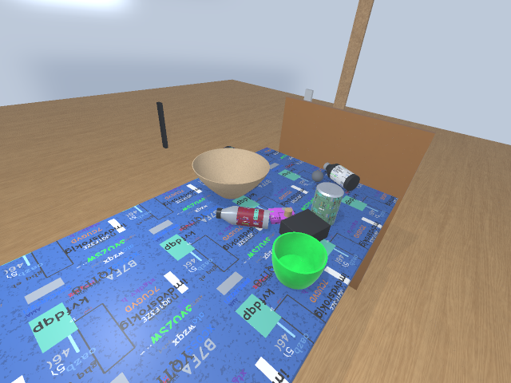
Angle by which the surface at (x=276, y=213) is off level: 0°
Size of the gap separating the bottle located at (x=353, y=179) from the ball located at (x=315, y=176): 2.4 centimeters
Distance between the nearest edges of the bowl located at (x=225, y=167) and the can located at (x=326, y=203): 14.8 centimeters
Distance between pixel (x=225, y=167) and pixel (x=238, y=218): 26.6 centimeters
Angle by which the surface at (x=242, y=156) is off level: 61°
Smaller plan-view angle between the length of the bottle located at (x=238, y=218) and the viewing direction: 87°
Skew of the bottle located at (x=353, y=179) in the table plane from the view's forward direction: 31°
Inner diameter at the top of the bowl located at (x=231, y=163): 23.4 centimeters
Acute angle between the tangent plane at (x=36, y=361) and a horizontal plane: 0°
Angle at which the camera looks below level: 34°
